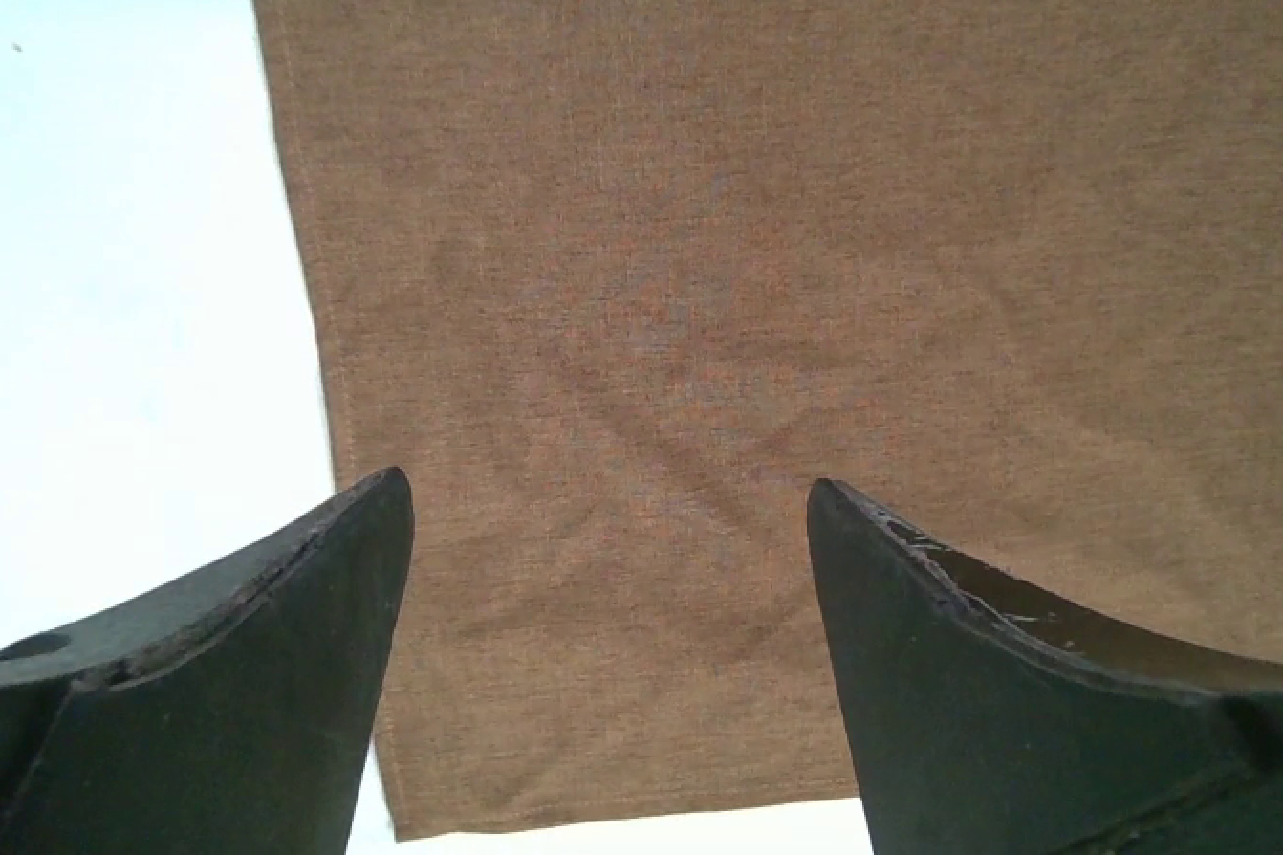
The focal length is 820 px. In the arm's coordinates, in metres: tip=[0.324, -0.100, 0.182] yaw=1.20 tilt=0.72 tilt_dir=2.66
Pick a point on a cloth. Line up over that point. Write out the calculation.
Cloth: pixel (926, 220)
Where the gripper would land: (565, 373)
Gap right in the picture ≈ 0.142 m
Gap up in the picture ≈ 0.058 m
Picture right, in the arm's axes = (cos(yaw), sin(yaw)) = (cos(1.20), sin(1.20)) = (0.362, 0.932)
Picture up, in the arm's axes = (-sin(yaw), cos(yaw)) = (-0.932, 0.362)
Move = gap right × picture right + gap up × picture up = 0.142 × (0.362, 0.932) + 0.058 × (-0.932, 0.362) = (-0.003, 0.153) m
New position = tip + move = (0.324, -0.100) + (-0.003, 0.153) = (0.321, 0.053) m
Distance to move = √((-0.003)² + 0.153²) = 0.153 m
Lined up to begin with (within 0.02 m)? 0.153 ≥ 0.02, so no
